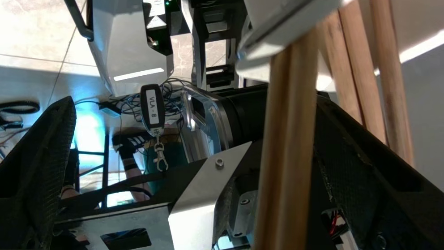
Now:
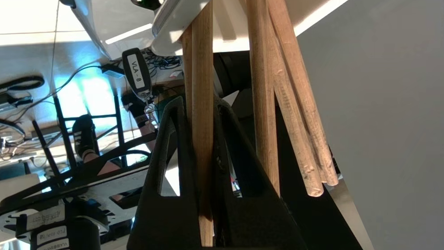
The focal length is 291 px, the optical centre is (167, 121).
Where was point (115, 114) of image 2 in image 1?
[103, 153]
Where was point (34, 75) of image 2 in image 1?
[30, 101]
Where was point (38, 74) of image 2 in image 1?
[35, 100]
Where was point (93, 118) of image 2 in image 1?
[79, 154]
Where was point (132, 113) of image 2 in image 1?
[121, 155]
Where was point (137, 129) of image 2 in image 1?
[123, 171]
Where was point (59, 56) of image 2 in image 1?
[60, 86]
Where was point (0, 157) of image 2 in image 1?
out of view
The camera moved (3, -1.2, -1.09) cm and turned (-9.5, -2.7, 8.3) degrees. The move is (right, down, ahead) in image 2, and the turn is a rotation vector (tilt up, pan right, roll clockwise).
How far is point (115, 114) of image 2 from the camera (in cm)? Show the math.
In image 1: (103, 153)
Lens distortion: small
With the camera's turn undone = (103, 153) rotated by (9.5, 2.7, -8.3) degrees = (119, 112)
Disparity in x = 119 − 115 = 4 px, too small to triangulate
Estimated depth ≈ 187.2 cm
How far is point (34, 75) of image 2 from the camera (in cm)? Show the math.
In image 1: (30, 101)
Lens distortion: small
With the camera's turn undone = (30, 101) rotated by (9.5, 2.7, -8.3) degrees = (39, 72)
Disparity in x = 39 − 34 = 5 px, too small to triangulate
Estimated depth ≈ 127.7 cm
